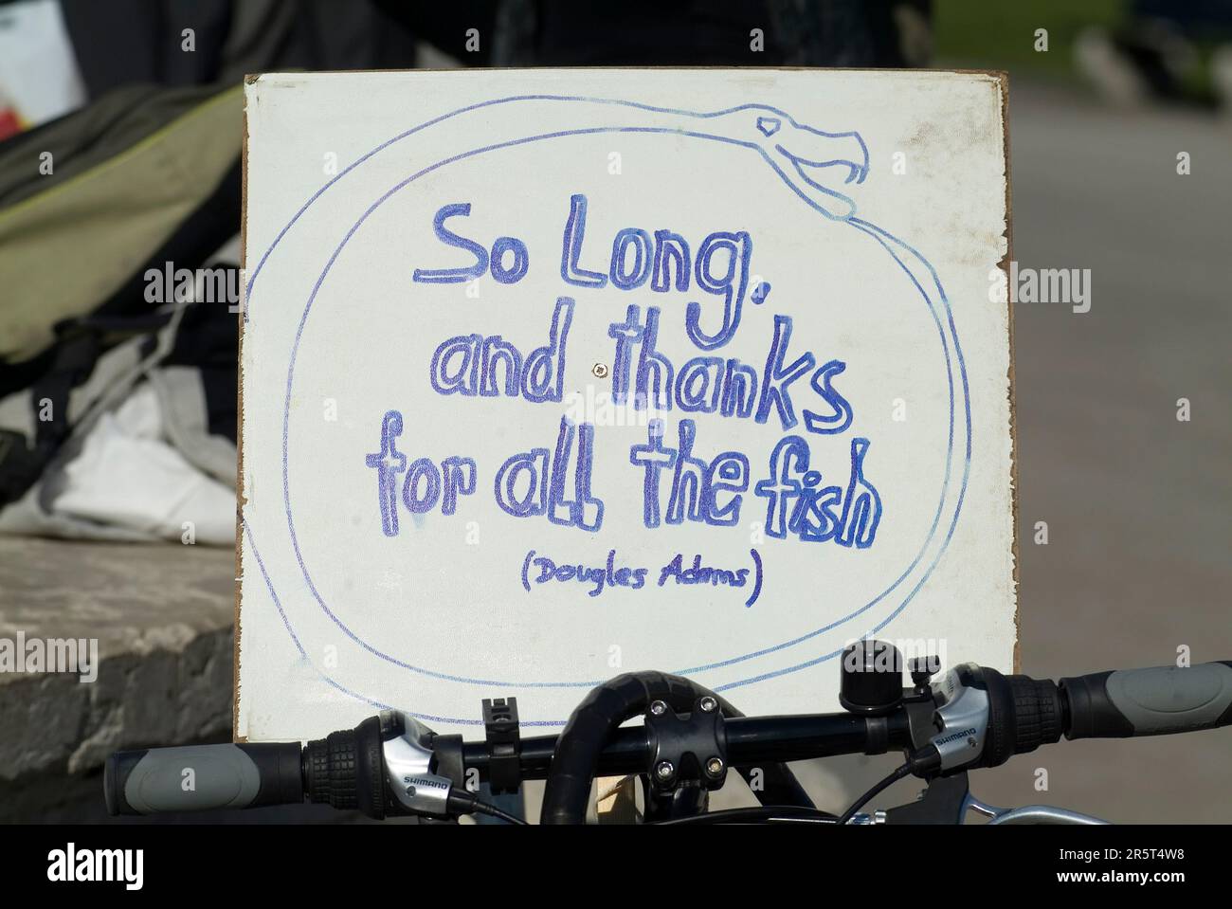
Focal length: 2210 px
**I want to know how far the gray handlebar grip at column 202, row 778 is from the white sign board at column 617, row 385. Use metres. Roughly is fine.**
Around 0.37 metres.

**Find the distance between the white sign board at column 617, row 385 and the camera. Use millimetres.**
Around 1386 millimetres.

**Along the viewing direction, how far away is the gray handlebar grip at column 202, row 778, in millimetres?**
Around 1175 millimetres.

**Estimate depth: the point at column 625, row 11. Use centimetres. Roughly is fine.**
Around 206 centimetres.

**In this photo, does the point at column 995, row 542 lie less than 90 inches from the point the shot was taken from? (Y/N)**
Y.

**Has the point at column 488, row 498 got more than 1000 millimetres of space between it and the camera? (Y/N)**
Y.

